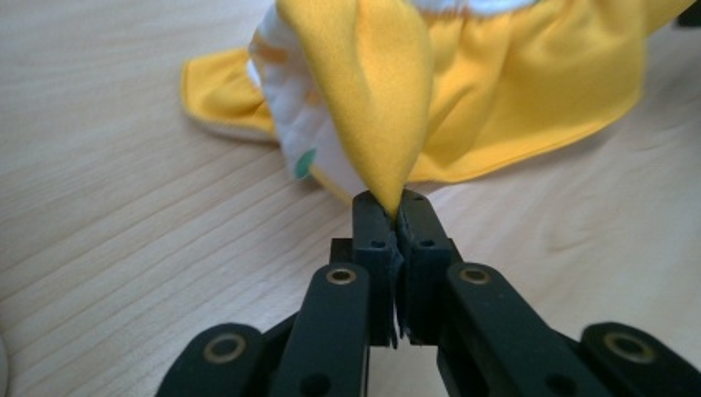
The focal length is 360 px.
Kindly provide the distance between the point at (252,167) and the point at (458,267). Measure in inches.
4.6
In this photo, does the point at (458,267) lie less than 4 inches from the point the shot was taken from?
Yes
Is the point at (252,167) or is the point at (129,268) the farther one from the camera?
point at (252,167)
In the actual world, the point at (210,162) is how far from the point at (670,303)? Measure in inches.
8.6
Compute the depth of the point at (670,303) in camera coordinates. Measure in inches.
6.4
